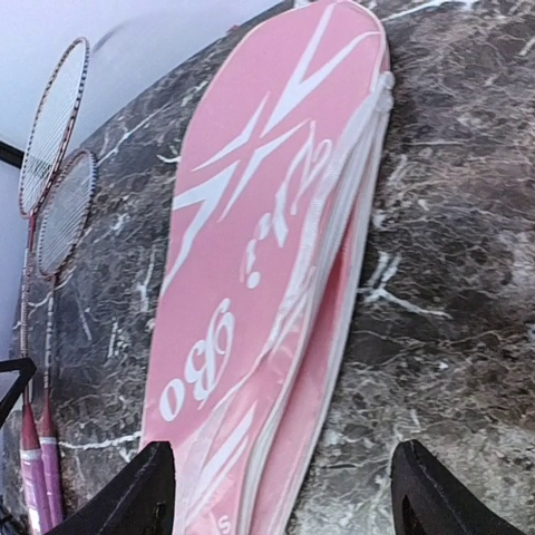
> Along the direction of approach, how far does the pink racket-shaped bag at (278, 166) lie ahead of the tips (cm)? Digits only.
23
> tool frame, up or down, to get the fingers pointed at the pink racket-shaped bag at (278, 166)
up
